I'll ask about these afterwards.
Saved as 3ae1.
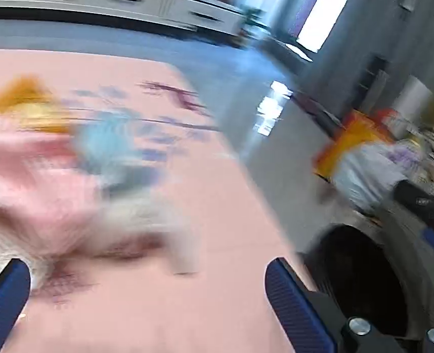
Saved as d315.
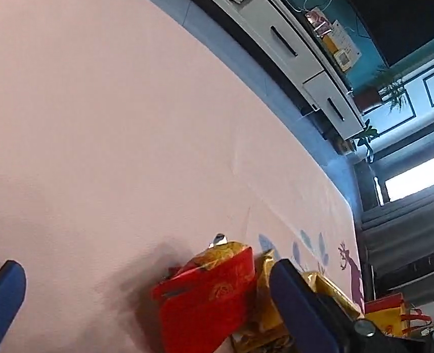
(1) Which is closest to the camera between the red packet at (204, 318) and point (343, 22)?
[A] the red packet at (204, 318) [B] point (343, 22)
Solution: A
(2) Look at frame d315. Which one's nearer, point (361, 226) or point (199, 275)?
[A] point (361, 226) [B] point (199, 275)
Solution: B
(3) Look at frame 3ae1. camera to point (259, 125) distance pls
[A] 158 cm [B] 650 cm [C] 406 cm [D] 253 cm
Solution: A
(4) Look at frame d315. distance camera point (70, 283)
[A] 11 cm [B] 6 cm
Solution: A
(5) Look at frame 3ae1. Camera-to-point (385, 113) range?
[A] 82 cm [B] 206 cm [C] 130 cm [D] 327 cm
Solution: C
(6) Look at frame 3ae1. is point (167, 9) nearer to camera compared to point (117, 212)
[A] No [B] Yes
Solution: A
